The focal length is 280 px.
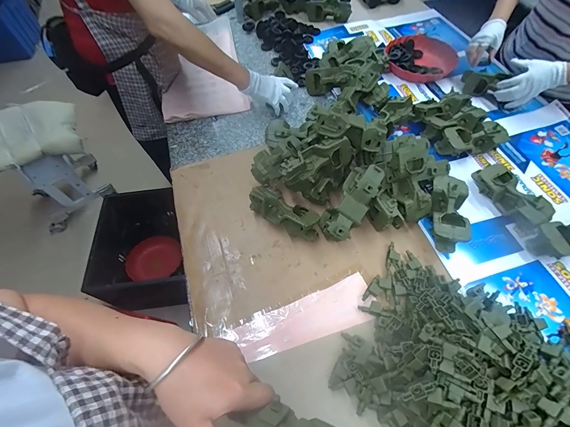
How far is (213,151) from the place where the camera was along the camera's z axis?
825 mm

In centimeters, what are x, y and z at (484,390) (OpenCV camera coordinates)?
(32.3, 28.7, 46.0)

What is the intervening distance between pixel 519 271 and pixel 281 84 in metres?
0.749

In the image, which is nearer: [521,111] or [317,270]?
[317,270]

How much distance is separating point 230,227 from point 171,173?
0.233 metres

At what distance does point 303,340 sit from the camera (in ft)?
1.865

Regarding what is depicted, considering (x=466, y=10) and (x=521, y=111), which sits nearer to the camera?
(x=521, y=111)

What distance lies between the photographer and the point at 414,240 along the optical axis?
675 millimetres

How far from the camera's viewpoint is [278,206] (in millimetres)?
664

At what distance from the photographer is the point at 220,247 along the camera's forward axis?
668 millimetres

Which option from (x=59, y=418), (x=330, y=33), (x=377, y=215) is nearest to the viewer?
(x=59, y=418)

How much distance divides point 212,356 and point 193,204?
53.1 cm

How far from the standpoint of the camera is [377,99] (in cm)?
80.2

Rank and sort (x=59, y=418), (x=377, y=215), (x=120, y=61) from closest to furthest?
(x=59, y=418) → (x=377, y=215) → (x=120, y=61)

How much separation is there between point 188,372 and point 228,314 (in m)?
0.364

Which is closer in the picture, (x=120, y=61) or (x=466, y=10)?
(x=120, y=61)

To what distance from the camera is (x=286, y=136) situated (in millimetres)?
756

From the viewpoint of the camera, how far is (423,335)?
0.516m

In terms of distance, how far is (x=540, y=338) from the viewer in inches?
20.69

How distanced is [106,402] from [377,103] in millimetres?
846

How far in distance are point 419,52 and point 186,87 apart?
0.828 m

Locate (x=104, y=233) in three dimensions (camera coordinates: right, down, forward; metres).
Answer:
(-0.737, 0.082, 1.157)

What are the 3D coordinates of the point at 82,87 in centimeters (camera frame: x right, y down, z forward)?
(-55.7, -34.7, 78.1)
